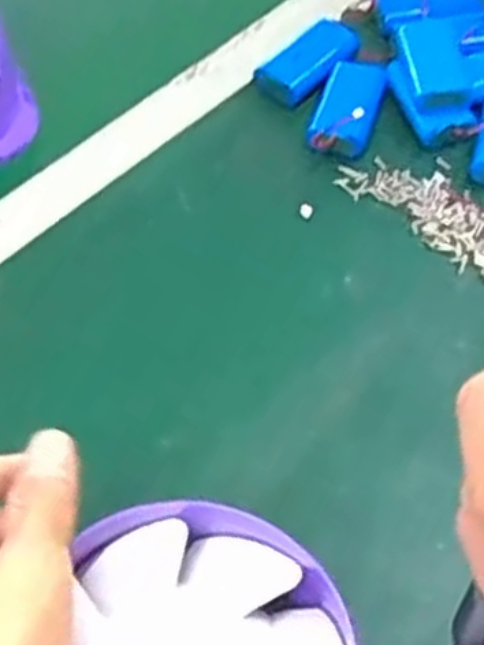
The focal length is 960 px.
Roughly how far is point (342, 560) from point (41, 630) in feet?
0.714

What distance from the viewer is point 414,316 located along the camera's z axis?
509 millimetres

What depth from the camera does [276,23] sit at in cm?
65.8

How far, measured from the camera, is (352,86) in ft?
1.927

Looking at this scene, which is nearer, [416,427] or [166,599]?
[166,599]

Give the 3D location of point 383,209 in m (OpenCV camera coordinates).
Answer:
(0.082, -0.065, 0.556)

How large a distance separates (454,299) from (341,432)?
0.334 ft

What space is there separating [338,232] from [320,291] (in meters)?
0.046

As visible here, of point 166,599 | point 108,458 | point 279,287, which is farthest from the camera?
point 279,287

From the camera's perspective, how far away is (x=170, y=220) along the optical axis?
21.21 inches

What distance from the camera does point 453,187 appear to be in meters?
0.557

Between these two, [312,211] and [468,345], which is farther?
[312,211]

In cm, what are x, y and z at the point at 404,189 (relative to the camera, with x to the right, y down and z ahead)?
(9.5, -7.8, 56.2)

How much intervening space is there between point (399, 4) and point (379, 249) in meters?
0.192

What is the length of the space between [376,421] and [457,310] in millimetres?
81

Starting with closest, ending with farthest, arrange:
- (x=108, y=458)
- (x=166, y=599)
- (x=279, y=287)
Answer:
1. (x=166, y=599)
2. (x=108, y=458)
3. (x=279, y=287)

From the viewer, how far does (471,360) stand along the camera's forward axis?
0.490 m

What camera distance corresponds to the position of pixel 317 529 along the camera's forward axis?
46.4 cm

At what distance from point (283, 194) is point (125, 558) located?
0.273 metres

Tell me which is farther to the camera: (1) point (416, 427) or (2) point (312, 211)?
(2) point (312, 211)

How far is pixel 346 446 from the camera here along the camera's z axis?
1.555 ft

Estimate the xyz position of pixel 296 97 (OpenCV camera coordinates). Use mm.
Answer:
(34, -139, 598)

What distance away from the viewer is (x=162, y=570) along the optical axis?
349 millimetres
